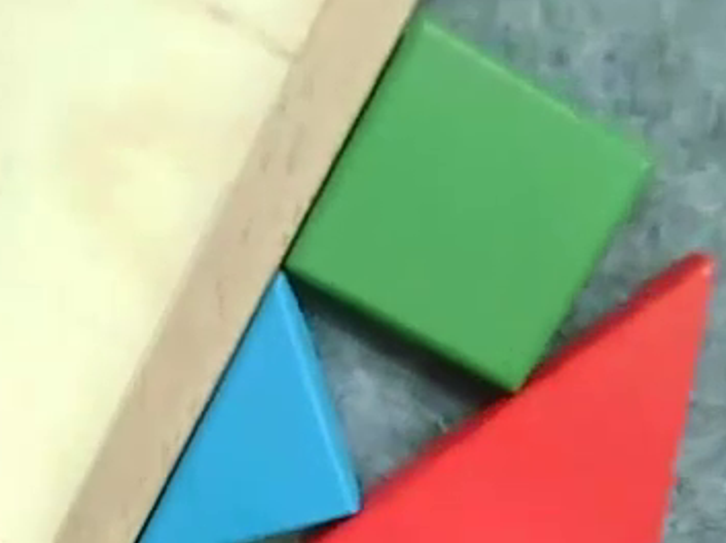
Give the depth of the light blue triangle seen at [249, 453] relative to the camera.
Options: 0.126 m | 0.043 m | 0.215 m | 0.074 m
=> 0.126 m
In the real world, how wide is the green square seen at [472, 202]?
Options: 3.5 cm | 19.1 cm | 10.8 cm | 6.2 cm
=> 3.5 cm
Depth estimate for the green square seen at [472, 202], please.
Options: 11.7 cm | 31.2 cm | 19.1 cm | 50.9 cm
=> 11.7 cm
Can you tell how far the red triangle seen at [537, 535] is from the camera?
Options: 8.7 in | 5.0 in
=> 5.0 in
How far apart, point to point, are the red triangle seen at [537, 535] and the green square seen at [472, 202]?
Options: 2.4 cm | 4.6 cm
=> 4.6 cm
